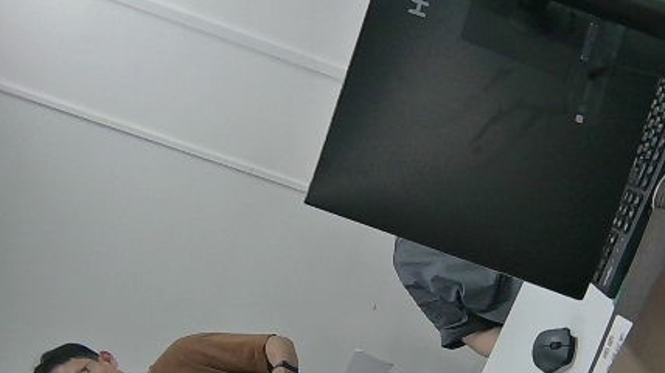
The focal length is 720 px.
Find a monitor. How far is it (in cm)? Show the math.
Position in the image: (521, 87)
Edge pixels: (366, 17), (648, 109)
Apparent size = √((648 − 366)² + (109 − 17)²) = 297 px
Physical size ≈ 31.1 cm
Depth = focal length × physical size ÷ apparent size = 720 × 31.1 ÷ 297 = 75.4 cm
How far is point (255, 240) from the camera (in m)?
2.712
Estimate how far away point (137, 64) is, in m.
2.480
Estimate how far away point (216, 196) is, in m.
2.652
